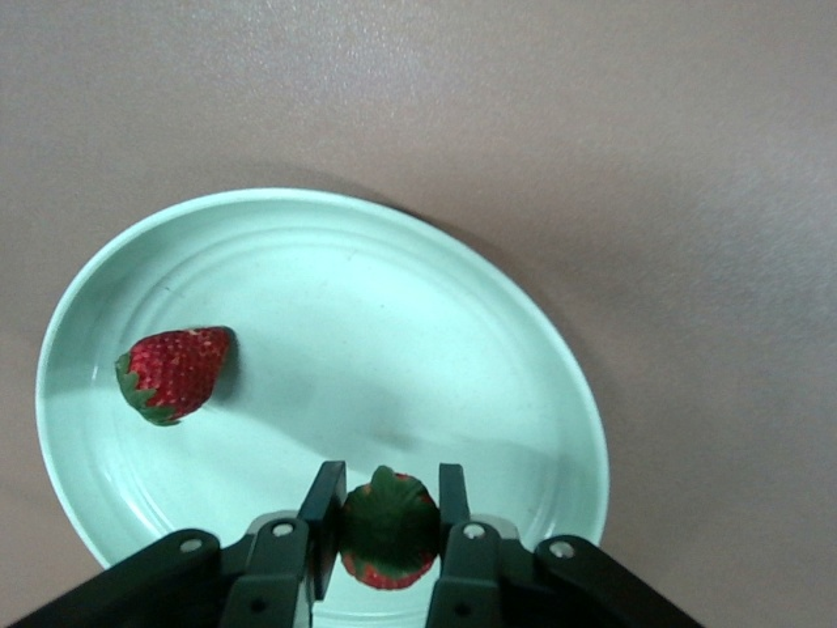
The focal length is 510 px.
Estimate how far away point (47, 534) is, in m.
0.233
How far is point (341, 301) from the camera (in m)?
0.167
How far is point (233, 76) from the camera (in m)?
0.155
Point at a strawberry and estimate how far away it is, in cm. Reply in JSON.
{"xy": [386, 527], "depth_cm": 13.5}
